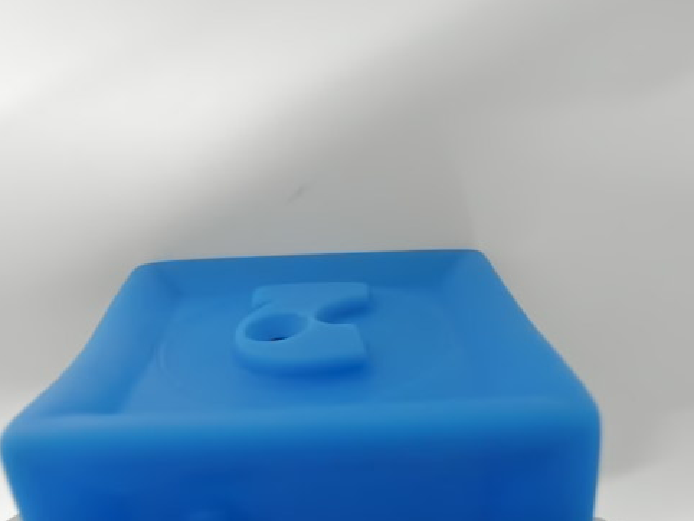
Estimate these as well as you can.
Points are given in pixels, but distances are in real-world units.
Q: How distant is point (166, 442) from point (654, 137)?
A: 83 millimetres
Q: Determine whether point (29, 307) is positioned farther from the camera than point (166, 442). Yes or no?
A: yes
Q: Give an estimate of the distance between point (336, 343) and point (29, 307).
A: 60 millimetres
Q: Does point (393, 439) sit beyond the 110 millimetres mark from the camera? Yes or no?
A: no
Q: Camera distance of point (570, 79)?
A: 107 millimetres
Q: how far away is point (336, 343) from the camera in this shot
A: 82 millimetres
